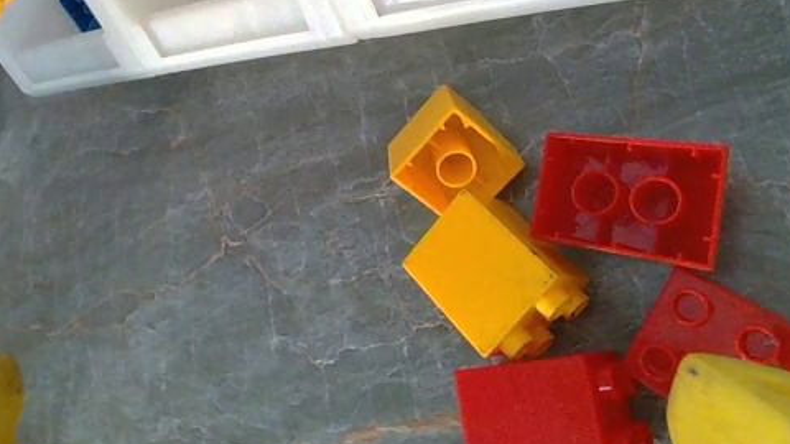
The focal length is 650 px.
Operator: Is it true that advancing the gripper 11 centimeters would make its fingertips undershoot the red lego located at (548, 425)?
a. No
b. Yes
Robot: a
Operator: Tell me: which way should the gripper move sideways to line up with the yellow brick located at (497, 282), left or right?
a. right
b. left
Robot: a
Operator: To end up at the red studded plastic brick located at (632, 198), should the yellow brick located at (497, 282) be nudged left or right?
a. right
b. left
Robot: a
